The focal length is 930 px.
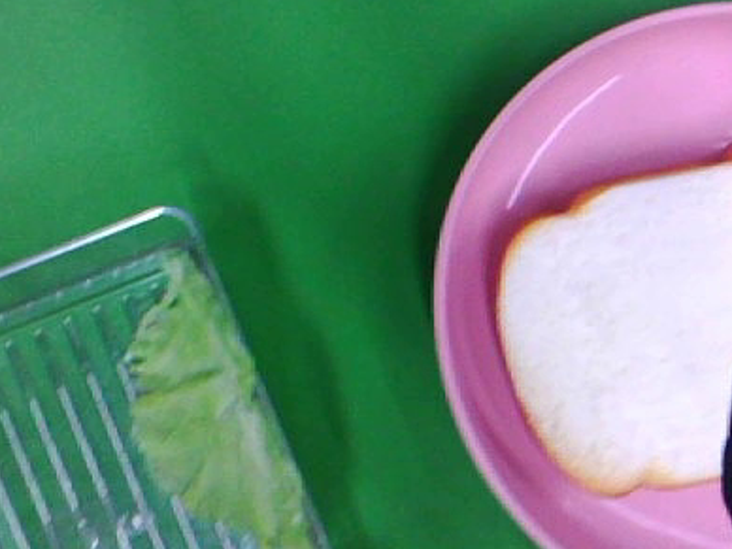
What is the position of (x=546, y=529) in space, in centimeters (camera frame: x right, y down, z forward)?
(5.7, 8.0, 30.8)

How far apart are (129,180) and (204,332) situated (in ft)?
0.207

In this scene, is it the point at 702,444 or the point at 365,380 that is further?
the point at 365,380

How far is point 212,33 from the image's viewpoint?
32.7 cm

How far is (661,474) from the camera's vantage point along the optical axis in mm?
314

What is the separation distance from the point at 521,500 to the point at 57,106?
0.683ft

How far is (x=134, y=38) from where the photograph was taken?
1.072 ft

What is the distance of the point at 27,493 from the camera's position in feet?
1.103

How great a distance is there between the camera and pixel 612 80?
1.046ft

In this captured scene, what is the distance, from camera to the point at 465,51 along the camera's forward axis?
0.330 meters

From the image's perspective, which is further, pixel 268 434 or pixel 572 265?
pixel 268 434

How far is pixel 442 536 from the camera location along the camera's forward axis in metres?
0.341

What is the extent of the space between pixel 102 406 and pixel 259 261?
0.245ft

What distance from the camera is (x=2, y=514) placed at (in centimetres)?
33.6

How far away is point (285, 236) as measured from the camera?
333 mm

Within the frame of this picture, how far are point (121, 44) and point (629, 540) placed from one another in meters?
0.245

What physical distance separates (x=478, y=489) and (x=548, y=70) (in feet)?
0.488

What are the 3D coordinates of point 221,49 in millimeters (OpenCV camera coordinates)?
(-52, -81, 328)

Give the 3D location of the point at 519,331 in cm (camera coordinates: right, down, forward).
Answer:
(5.0, 1.8, 31.0)

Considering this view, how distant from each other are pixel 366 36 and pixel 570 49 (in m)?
0.074
